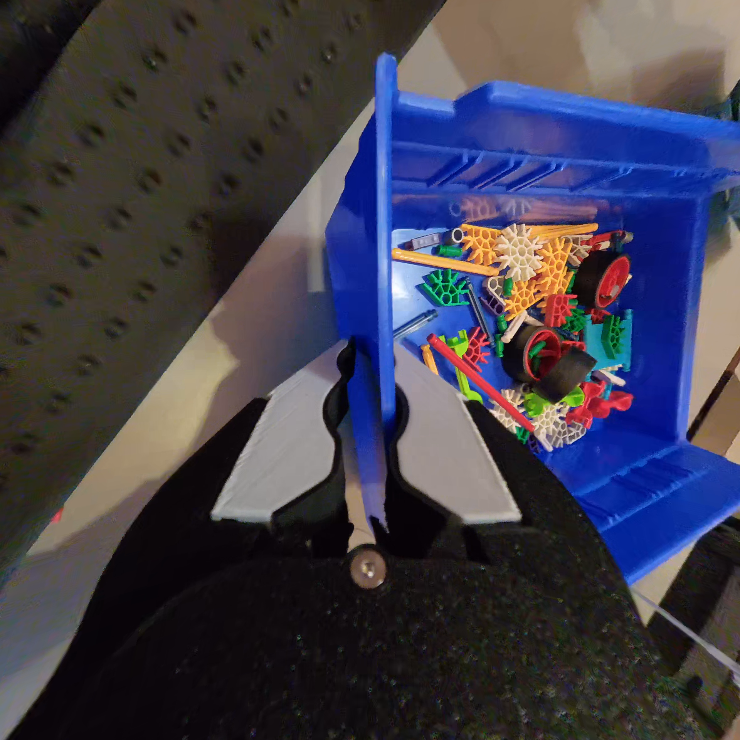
Input: Is the point at (x=270, y=369) or is the point at (x=632, y=59) the farther one from the camera?
Output: the point at (x=632, y=59)
Input: Depth check: is the point at (x=85, y=407) in front of the point at (x=557, y=466) from the camera's point of view?
Output: yep
Input: What's the straight distance from the point at (x=632, y=59) over to the point at (x=656, y=424)?
Output: 11.8 inches
